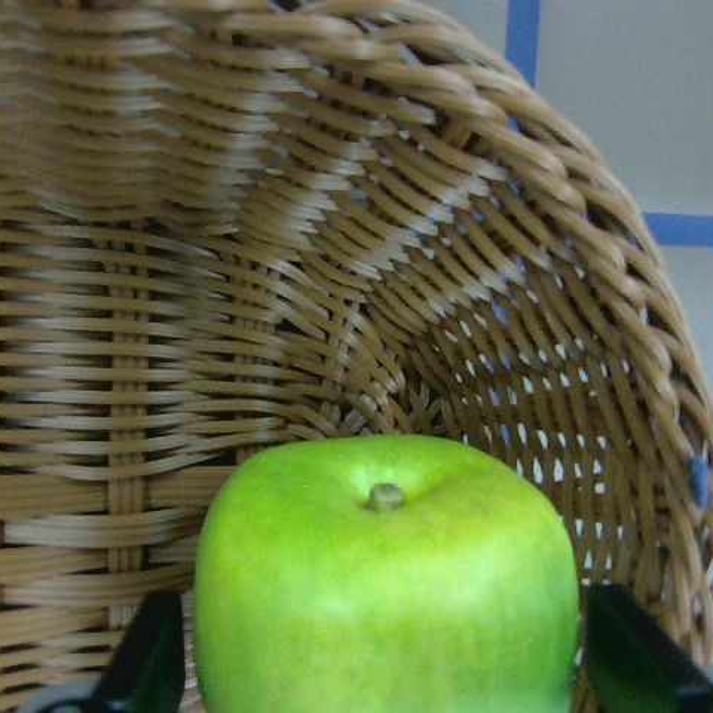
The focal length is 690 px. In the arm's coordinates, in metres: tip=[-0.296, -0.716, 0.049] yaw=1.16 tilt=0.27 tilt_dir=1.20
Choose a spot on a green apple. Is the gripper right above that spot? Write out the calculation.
Green apple: at (381, 572)
Spot straight below the gripper: (380, 605)
Gap right in the image ≈ -0.011 m
Gap up in the image ≈ 0.023 m
Image right, in the arm's axes = (cos(yaw), sin(yaw)) = (cos(1.16), sin(1.16)) = (0.399, 0.917)
Image up, in the arm's axes = (-sin(yaw), cos(yaw)) = (-0.917, 0.399)
Move = gap right × image right + gap up × image up = -0.011 × (0.399, 0.917) + 0.023 × (-0.917, 0.399) = (-0.025, -0.001) m
Target = tip + move = (-0.296, -0.716) + (-0.025, -0.001) = (-0.321, -0.717) m
Length of the move = √((-0.025)² + (-0.001)²) = 0.025 m
Lined up (within 0.02 m)? 0.025 ≥ 0.02, so no
